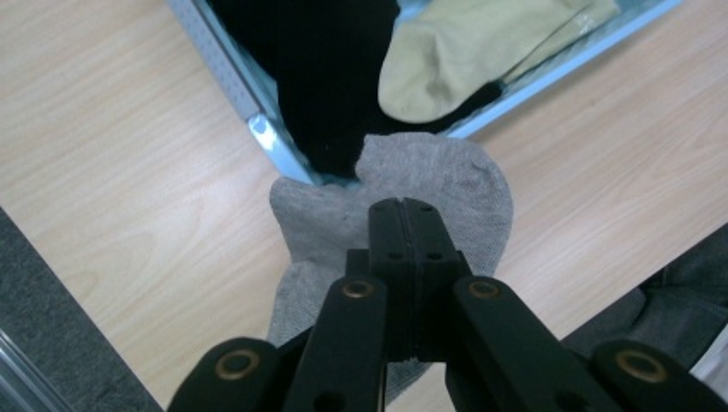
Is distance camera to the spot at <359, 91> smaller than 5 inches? No
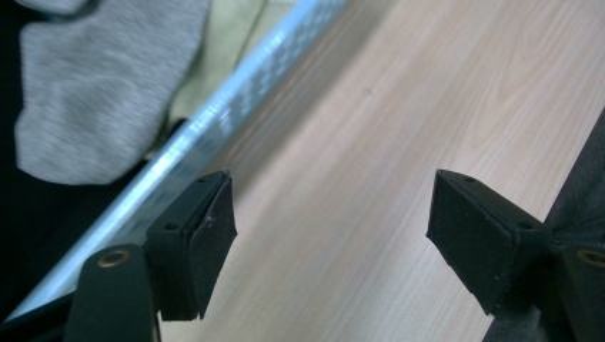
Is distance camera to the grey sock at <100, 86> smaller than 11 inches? Yes
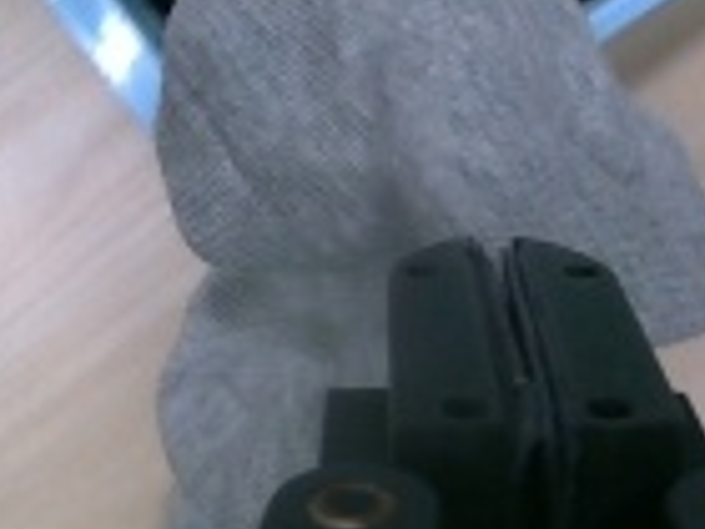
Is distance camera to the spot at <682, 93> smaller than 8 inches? No
